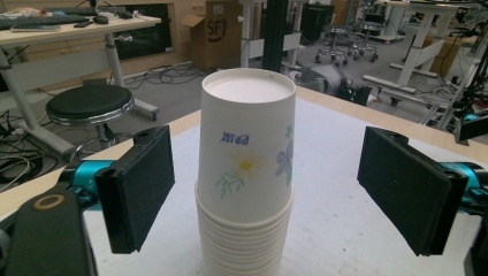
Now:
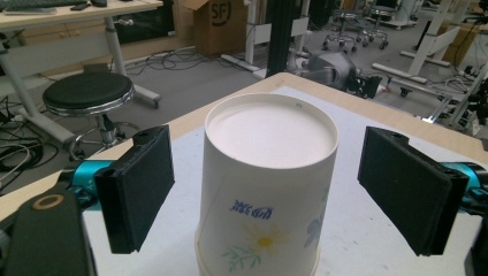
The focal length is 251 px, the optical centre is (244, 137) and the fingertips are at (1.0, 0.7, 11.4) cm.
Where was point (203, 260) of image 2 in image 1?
[201, 201]
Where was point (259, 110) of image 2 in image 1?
[242, 80]
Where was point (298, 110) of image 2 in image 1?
[271, 83]
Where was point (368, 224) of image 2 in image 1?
[348, 201]
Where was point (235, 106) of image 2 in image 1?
[223, 77]
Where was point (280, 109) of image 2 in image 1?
[257, 80]
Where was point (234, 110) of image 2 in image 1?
[223, 80]
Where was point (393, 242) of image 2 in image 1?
[369, 214]
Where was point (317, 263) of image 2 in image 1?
[291, 204]
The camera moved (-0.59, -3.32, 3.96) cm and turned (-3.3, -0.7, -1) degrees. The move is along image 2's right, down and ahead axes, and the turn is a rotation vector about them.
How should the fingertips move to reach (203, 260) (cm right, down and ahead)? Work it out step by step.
Same point in image 1: (201, 201)
Lens distortion: small
With the camera's turn undone = (201, 201) rotated by (3.3, 0.7, 1) degrees = (204, 185)
Disparity in y = 185 - 260 = -75 px
Pixels from centre = 185 - 137 = 48 px
Depth = (focal length · move down - pixels from centre · move ahead) / disparity = (251 · (-3.32) - 48 · 3.96) / (-75) = (-833.32 - 190.08) / (-75) = -1023.4 / (-75) = 13.6 cm
Right of the camera = (x - centre x) · depth / focal length = (203 - 244) · 13.6 / 251 = -2.2 cm
Down from the camera = (y - centre y) · depth / focal length = (260 - 137) · 13.6 / 251 = 6.7 cm
Offset = (right, down, depth) - fingertips = (-2.2, 6.7, 13.6) - (1.0, 0.7, 11.4) = (-3.2, 6.0, 2.2) cm
Is that point where the fingertips would close? no
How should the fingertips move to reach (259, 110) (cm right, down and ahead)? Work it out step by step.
Same point in image 1: (242, 80)
Lens distortion: small
With the camera's turn undone = (242, 80) rotated by (3.3, 0.7, 1) degrees = (246, 65)
Disparity in y = 65 - 110 = -45 px
Pixels from centre = 65 - 137 = -72 px
Depth = (focal length · move down - pixels from centre · move ahead) / disparity = (251 · (-3.32) - (-72) · 3.96) / (-45) = (-833.32 - (-285.12)) / (-45) = -548.2 / (-45) = 12.2 cm
Right of the camera = (x - centre x) · depth / focal length = (259 - 244) · 12.2 / 251 = 0.7 cm
Down from the camera = (y - centre y) · depth / focal length = (110 - 137) · 12.2 / 251 = -1.3 cm
Offset = (right, down, depth) - fingertips = (0.7, -1.3, 12.2) - (1.0, 0.7, 11.4) = (-0.3, -2.0, 0.8) cm
Is that point where the fingertips would close? maybe
